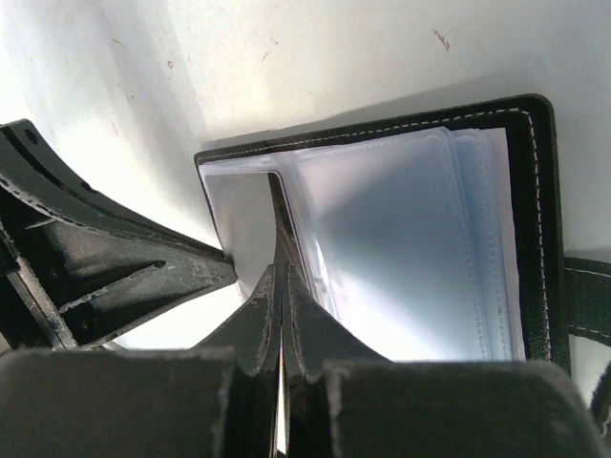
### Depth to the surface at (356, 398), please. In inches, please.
It's about 1.2 inches away.

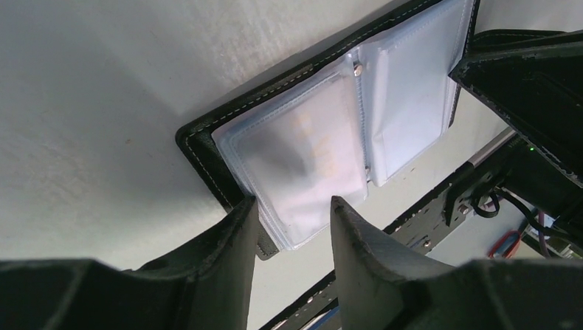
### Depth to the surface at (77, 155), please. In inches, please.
It's about 4.0 inches away.

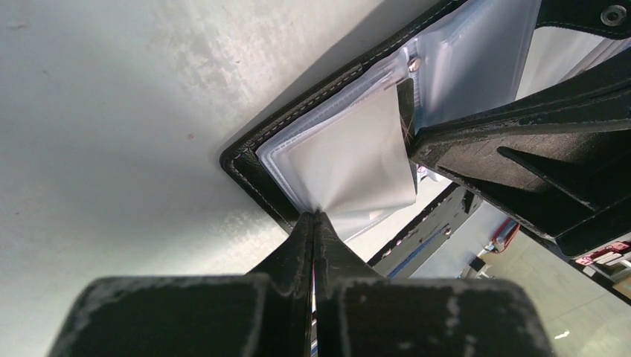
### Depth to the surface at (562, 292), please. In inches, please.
It's about 138.4 inches away.

